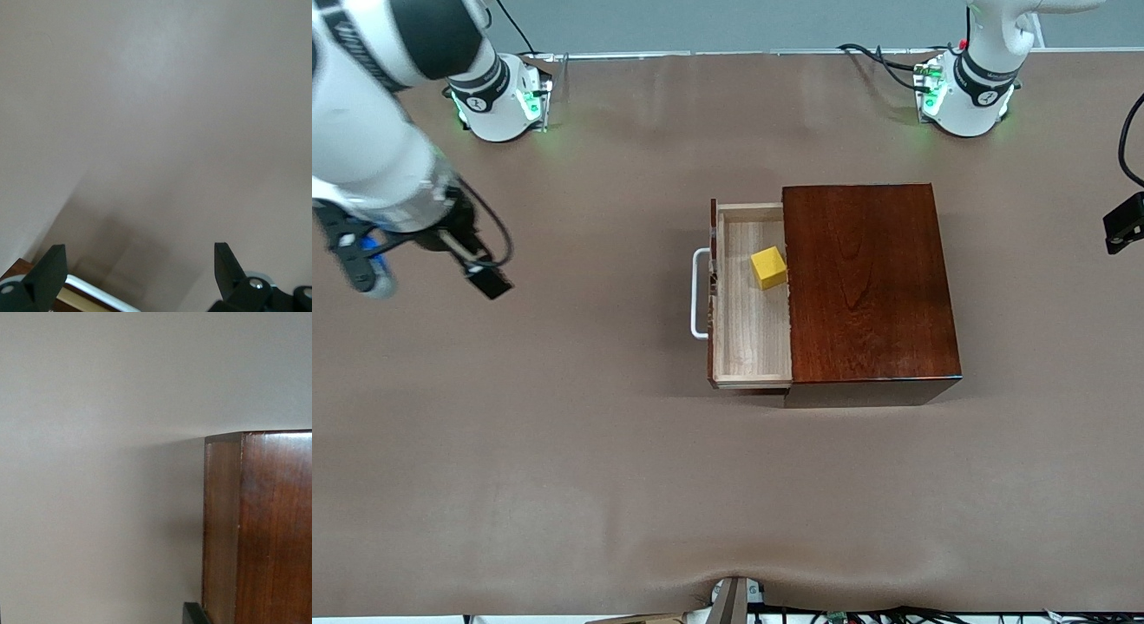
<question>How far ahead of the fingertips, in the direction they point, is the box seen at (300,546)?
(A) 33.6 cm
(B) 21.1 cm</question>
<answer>(B)</answer>
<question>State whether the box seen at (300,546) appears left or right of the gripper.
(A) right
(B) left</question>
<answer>(A)</answer>
